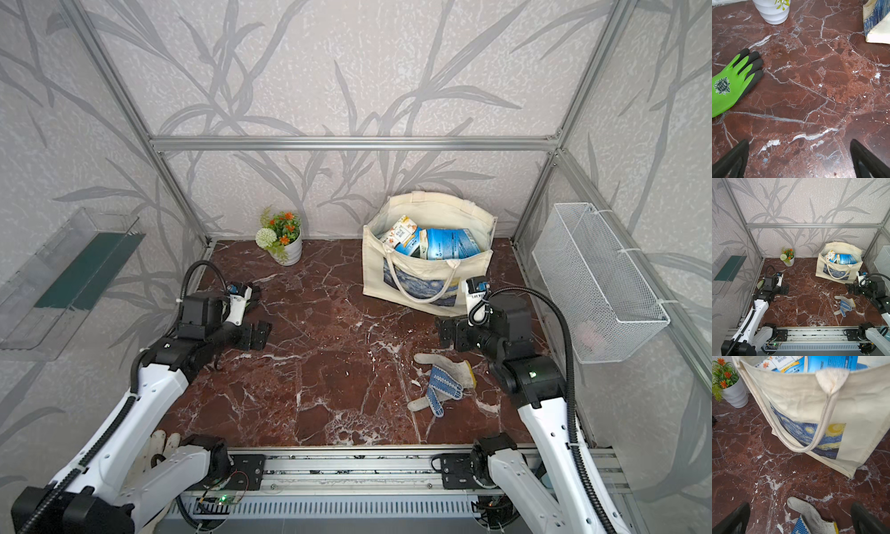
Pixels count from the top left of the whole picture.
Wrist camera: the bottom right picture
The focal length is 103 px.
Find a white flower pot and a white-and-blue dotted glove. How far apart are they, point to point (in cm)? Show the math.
White flower pot: at (732, 394), depth ≈ 49.9 cm
White-and-blue dotted glove: at (811, 520), depth ≈ 28.8 cm
Gap across the image ≈ 56.4 cm
Depth gap = 49.9 − 28.8 = 21.1 cm
Total distance = √(gap across the image² + depth gap²) = √(56.4² + 21.1²) = 60.2 cm
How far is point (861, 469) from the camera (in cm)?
34.4
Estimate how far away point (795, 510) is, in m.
0.308
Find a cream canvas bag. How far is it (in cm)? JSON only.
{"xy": [854, 408], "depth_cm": 15.7}
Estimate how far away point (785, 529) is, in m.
0.293
